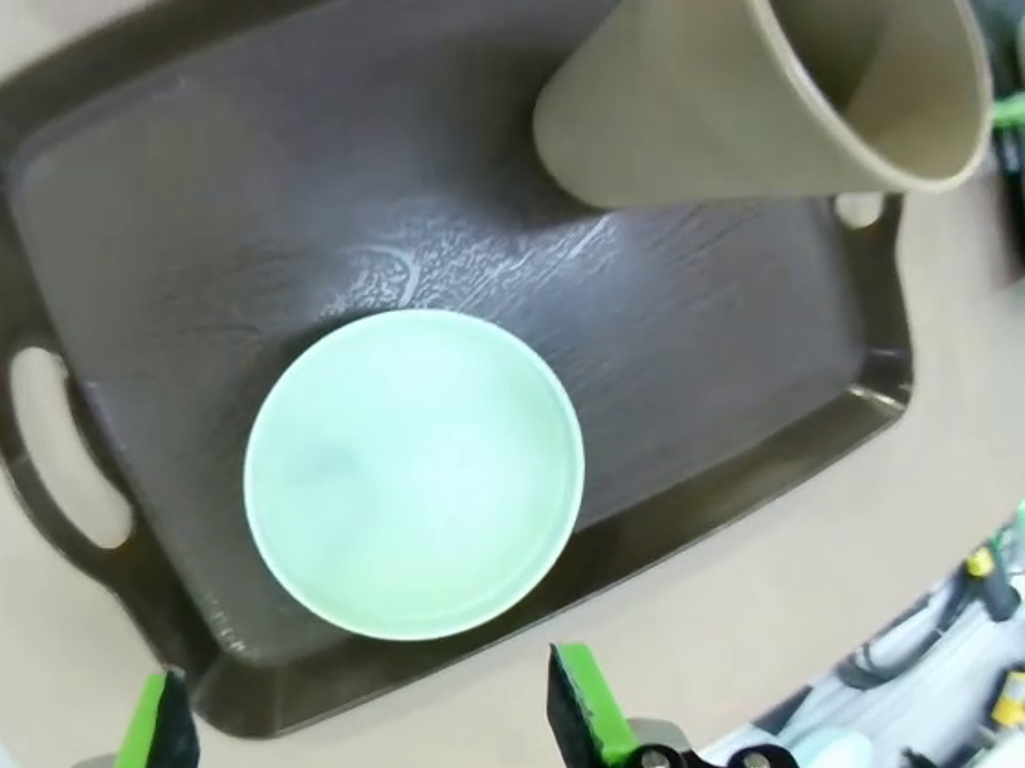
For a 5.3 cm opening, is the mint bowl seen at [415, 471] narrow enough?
Nope.

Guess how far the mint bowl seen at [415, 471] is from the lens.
26.3 cm or so.

